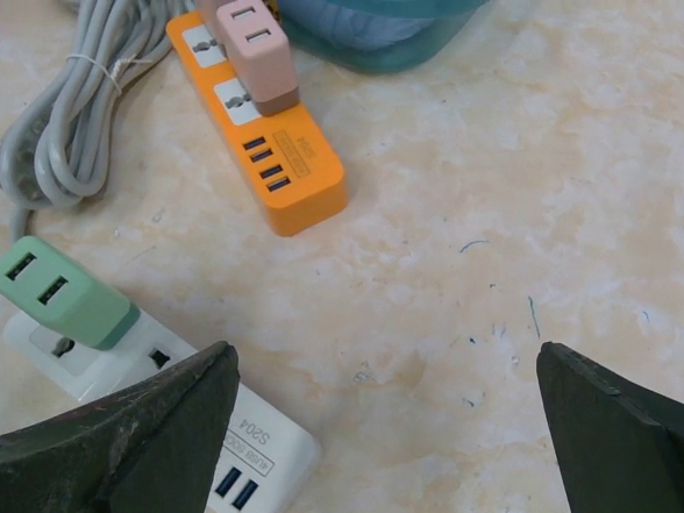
Which thirds line would the plug at (36, 276) have to cross the centre of the frame to reach: left or right?
Right.
If only the gripper can be moved, which way, right or left, should it go in the camera image to line up with the orange power strip at (286, 157)?
Left.
Of the orange power strip at (286, 157) or the plug at (36, 276), which would a left-moving sweep hit last?
The plug.
